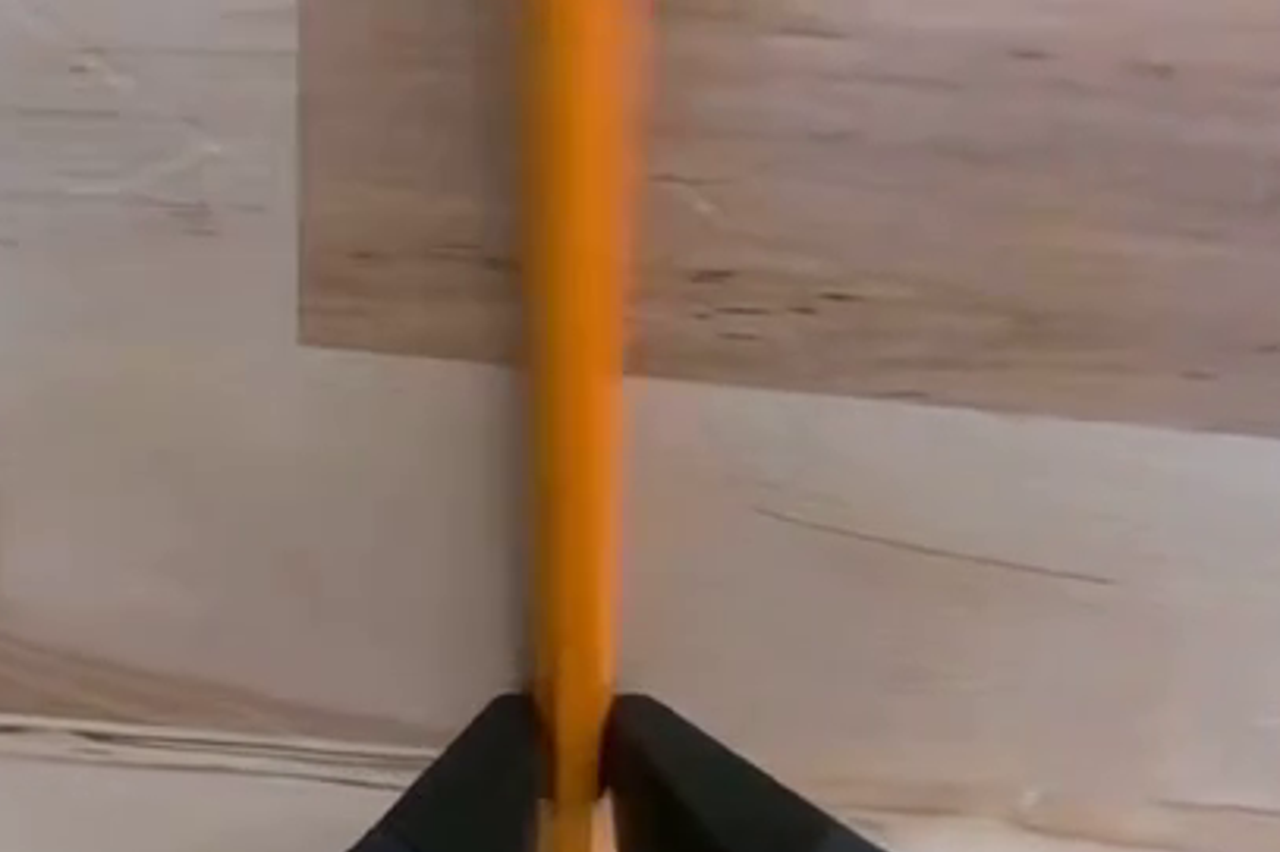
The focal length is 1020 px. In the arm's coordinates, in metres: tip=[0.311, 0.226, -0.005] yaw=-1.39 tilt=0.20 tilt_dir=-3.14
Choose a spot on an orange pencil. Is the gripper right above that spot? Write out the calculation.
Orange pencil: pixel (580, 45)
Where the gripper would land: (589, 715)
Gap right in the image ≈ -0.003 m
Gap up in the image ≈ 0.066 m
Image right, in the arm's axes = (cos(yaw), sin(yaw)) = (cos(-1.39), sin(-1.39)) = (0.180, -0.984)
Image up, in the arm's axes = (-sin(yaw), cos(yaw)) = (0.984, 0.180)
Move = gap right × image right + gap up × image up = -0.003 × (0.180, -0.984) + 0.066 × (0.984, 0.180) = (0.064, 0.015) m
New position = tip + move = (0.311, 0.226) + (0.064, 0.015) = (0.375, 0.241) m
Distance to move = √(0.064² + 0.015²) = 0.066 m
Lined up (within 0.02 m)? 0.066 ≥ 0.02, so no
